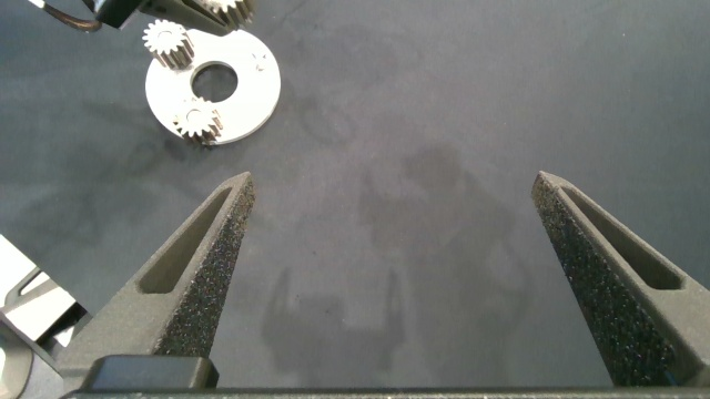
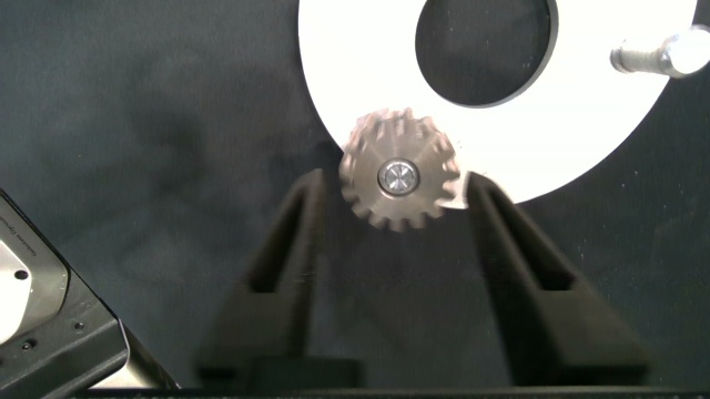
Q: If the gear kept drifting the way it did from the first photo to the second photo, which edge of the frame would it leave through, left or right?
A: right
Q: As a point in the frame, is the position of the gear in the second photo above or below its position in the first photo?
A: below
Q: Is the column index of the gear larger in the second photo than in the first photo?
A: yes
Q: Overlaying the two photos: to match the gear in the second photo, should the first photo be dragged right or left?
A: right
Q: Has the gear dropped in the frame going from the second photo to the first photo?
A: no
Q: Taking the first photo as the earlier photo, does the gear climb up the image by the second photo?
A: no
